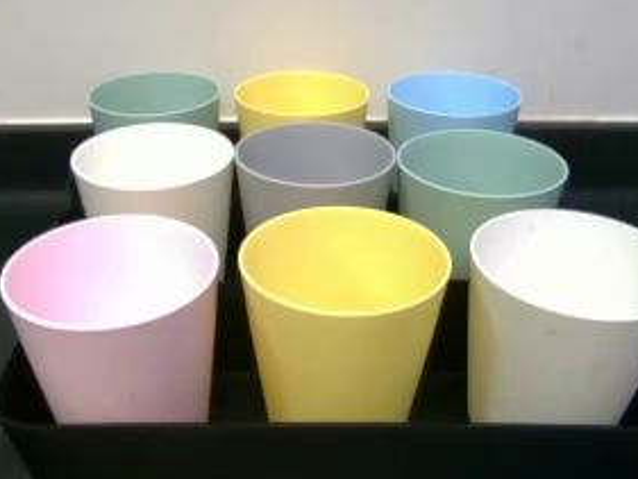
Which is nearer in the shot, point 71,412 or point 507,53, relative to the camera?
point 71,412

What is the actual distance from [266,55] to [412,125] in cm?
11.7

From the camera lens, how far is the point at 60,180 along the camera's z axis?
48.4 centimetres

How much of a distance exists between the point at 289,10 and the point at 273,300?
0.869ft

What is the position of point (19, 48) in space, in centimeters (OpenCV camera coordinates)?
(-18.5, -11.7, 45.5)

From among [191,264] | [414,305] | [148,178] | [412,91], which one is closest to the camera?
[414,305]

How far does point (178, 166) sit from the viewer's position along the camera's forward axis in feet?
1.177

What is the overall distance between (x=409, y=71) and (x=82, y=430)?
31.3 centimetres

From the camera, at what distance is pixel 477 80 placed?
1.445ft

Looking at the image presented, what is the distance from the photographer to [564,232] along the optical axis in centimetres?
29.1

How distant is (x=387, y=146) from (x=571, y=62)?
18.7 cm

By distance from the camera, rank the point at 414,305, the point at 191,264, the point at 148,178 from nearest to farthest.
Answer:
1. the point at 414,305
2. the point at 191,264
3. the point at 148,178

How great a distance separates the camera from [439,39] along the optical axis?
1.517ft

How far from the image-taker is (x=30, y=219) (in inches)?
18.07

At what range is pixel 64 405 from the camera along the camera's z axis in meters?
0.248

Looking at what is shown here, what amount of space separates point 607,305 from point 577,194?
0.730ft

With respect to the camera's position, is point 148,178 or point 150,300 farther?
point 148,178

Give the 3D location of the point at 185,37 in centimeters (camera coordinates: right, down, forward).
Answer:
(-8.2, -12.3, 45.6)

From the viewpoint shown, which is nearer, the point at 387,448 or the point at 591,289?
the point at 387,448

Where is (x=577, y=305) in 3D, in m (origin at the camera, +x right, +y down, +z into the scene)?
(0.102, 0.027, 0.295)

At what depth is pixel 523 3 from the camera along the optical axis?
0.455 meters

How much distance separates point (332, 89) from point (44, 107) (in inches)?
7.40

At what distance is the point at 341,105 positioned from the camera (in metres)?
0.433
